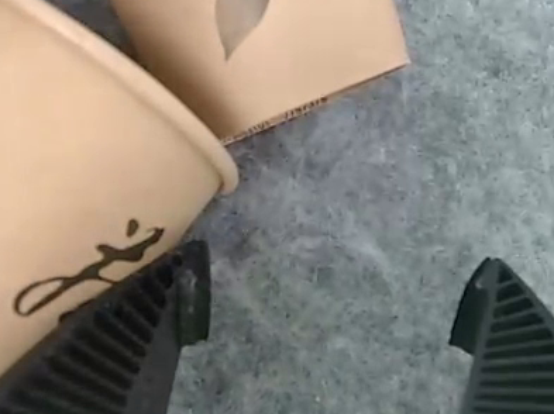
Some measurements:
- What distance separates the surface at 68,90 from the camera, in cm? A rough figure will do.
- 9 cm
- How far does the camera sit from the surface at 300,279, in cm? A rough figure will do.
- 16 cm
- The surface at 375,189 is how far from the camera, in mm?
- 174 mm
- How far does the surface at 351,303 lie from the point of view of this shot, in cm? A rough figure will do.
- 17 cm
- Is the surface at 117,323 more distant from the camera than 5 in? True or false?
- false
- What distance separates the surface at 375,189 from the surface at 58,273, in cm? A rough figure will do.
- 10 cm
